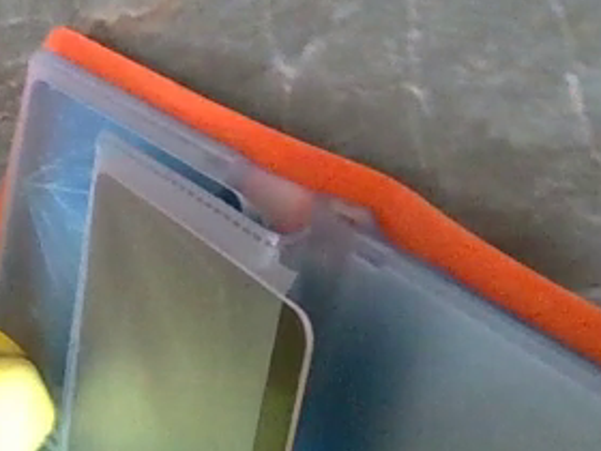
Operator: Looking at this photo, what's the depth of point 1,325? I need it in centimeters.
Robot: Around 15.3 cm.
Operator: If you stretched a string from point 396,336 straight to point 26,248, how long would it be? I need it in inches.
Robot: Around 3.0 in.
